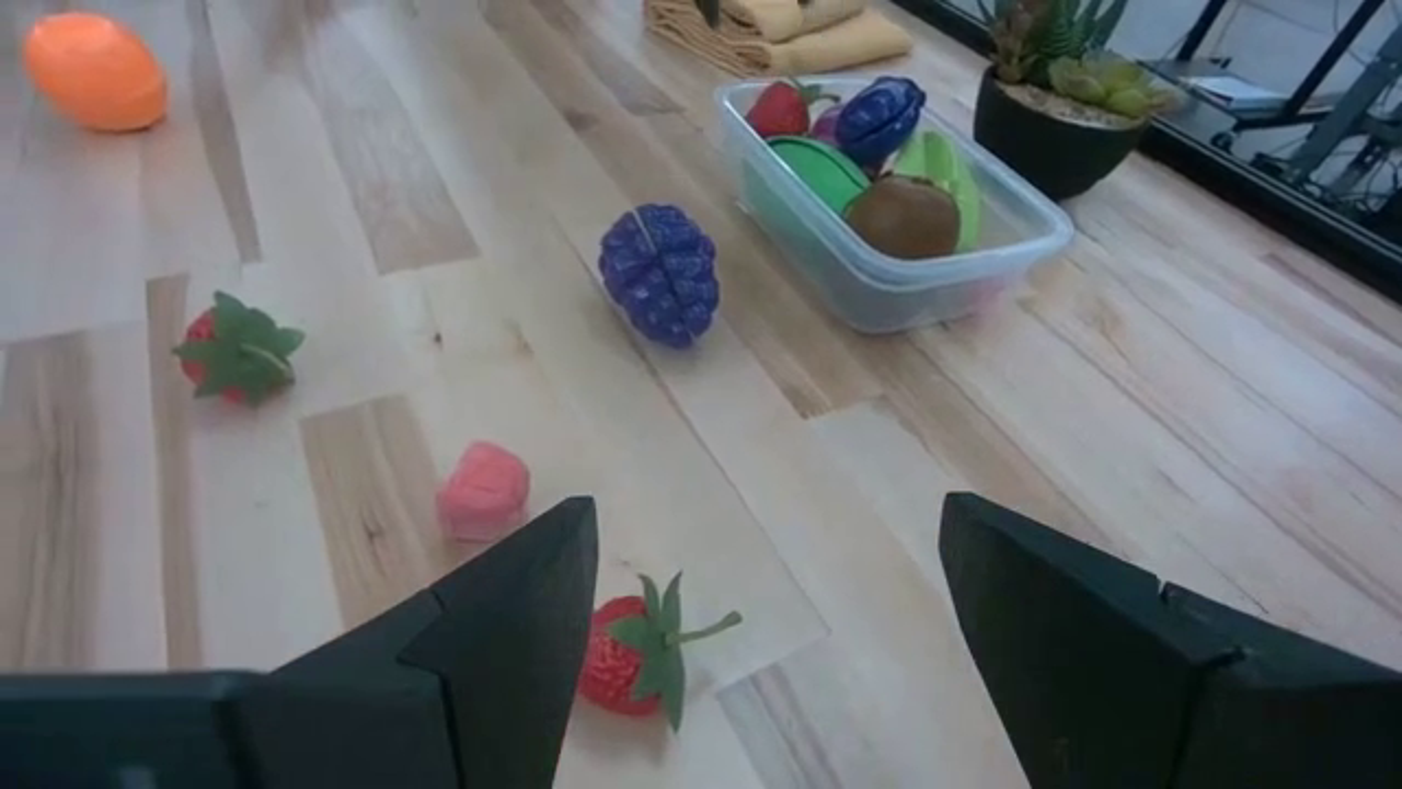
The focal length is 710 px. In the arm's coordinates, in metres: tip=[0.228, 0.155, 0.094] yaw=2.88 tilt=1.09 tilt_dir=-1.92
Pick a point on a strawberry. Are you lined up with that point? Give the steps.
Strawberry: pixel (235, 349)
Going straight down, the gripper lands at: (670, 748)
Offset right in the picture ~ -0.157 m
Offset up in the picture ~ 0.116 m
Picture right, in the arm's axes = (cos(yaw), sin(yaw)) = (cos(2.88), sin(2.88)) = (-0.966, 0.259)
Picture up, in the arm's axes = (-sin(yaw), cos(yaw)) = (-0.259, -0.966)
Move = offset right * picture right + offset up * picture up = -0.157 * (-0.966, 0.259) + 0.116 * (-0.259, -0.966) = (0.122, -0.153) m
New position = tip + move = (0.228, 0.155) + (0.122, -0.153) = (0.350, 0.002) m
Distance to move = sqrt(0.122**2 + (-0.153)**2) = 0.196 m
Lined up (within 0.02 m)? 0.196 >= 0.02, so no
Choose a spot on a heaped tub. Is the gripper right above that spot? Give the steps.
Heaped tub: pixel (888, 294)
Going straight down, the gripper lands at: (670, 748)
Offset right in the picture ~ 0.082 m
Offset up in the picture ~ 0.173 m
Picture right, in the arm's axes = (cos(yaw), sin(yaw)) = (cos(2.88), sin(2.88)) = (-0.966, 0.259)
Picture up, in the arm's axes = (-sin(yaw), cos(yaw)) = (-0.259, -0.966)
Move = offset right * picture right + offset up * picture up = 0.082 * (-0.966, 0.259) + 0.173 * (-0.259, -0.966) = (-0.124, -0.146) m
New position = tip + move = (0.228, 0.155) + (-0.124, -0.146) = (0.104, 0.009) m
Distance to move = sqrt((-0.124)**2 + (-0.146)**2) = 0.192 m
Lined up (within 0.02 m)? 0.192 >= 0.02, so no
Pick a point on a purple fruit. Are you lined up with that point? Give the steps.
Purple fruit: pixel (660, 250)
Going straight down, the gripper lands at: (670, 748)
Offset right in the picture ~ -0.015 m
Offset up in the picture ~ 0.178 m
Picture right, in the arm's axes = (cos(yaw), sin(yaw)) = (cos(2.88), sin(2.88)) = (-0.966, 0.259)
Picture up, in the arm's axes = (-sin(yaw), cos(yaw)) = (-0.259, -0.966)
Move = offset right * picture right + offset up * picture up = -0.015 * (-0.966, 0.259) + 0.178 * (-0.259, -0.966) = (-0.032, -0.176) m
New position = tip + move = (0.228, 0.155) + (-0.032, -0.176) = (0.196, -0.021) m
Distance to move = sqrt((-0.032)**2 + (-0.176)**2) = 0.179 m
Lined up (within 0.02 m)? 0.179 >= 0.02, so no
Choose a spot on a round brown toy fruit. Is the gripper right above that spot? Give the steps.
Round brown toy fruit: pixel (903, 215)
Going straight down, the gripper lands at: (670, 748)
Offset right in the picture ~ 0.085 m
Offset up in the picture ~ 0.198 m
Picture right, in the arm's axes = (cos(yaw), sin(yaw)) = (cos(2.88), sin(2.88)) = (-0.966, 0.259)
Picture up, in the arm's axes = (-sin(yaw), cos(yaw)) = (-0.259, -0.966)
Move = offset right * picture right + offset up * picture up = 0.085 * (-0.966, 0.259) + 0.198 * (-0.259, -0.966) = (-0.133, -0.169) m
New position = tip + move = (0.228, 0.155) + (-0.133, -0.169) = (0.095, -0.014) m
Distance to move = sqrt((-0.133)**2 + (-0.169)**2) = 0.215 m
Lined up (within 0.02 m)? 0.215 >= 0.02, so no
